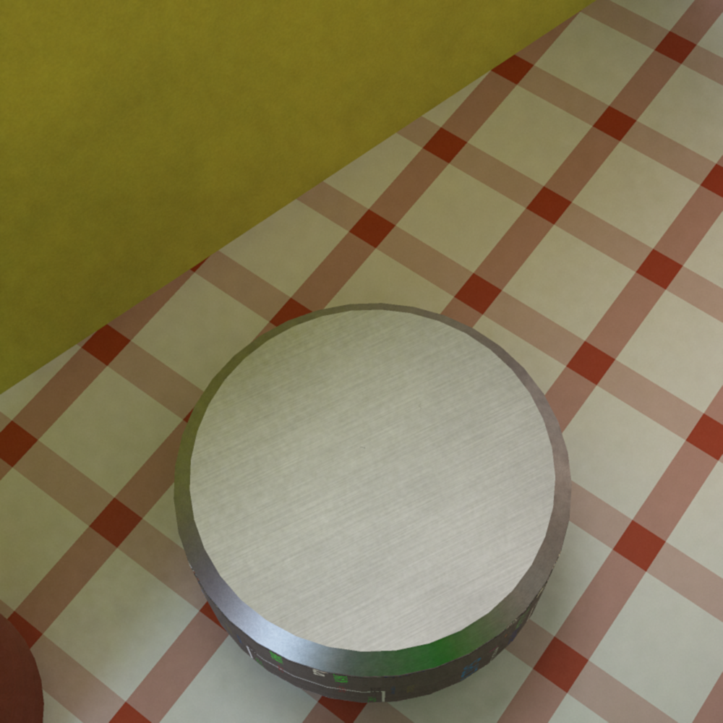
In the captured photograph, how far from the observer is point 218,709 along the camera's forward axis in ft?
0.850

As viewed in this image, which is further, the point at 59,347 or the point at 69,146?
the point at 59,347

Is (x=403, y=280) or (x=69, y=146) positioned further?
(x=403, y=280)

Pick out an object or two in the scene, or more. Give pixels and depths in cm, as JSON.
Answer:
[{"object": "can", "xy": [372, 500], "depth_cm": 24.4}]

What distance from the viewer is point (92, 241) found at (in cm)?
27.4

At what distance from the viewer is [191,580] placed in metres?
0.273

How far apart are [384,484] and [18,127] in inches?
4.06

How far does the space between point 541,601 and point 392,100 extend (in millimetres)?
138

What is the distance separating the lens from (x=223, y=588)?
0.237 meters

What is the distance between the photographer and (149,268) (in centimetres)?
29.8

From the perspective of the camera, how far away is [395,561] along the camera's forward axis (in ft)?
0.780

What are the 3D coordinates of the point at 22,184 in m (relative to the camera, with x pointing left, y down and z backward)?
(0.071, -0.037, -0.244)

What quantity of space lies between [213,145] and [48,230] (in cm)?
4.5

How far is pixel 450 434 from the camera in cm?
25.0

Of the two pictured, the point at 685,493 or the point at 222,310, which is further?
the point at 222,310

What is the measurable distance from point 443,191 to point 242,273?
2.35 inches

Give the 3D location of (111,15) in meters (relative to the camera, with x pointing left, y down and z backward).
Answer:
(0.048, -0.067, -0.226)

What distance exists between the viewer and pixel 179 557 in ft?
0.903
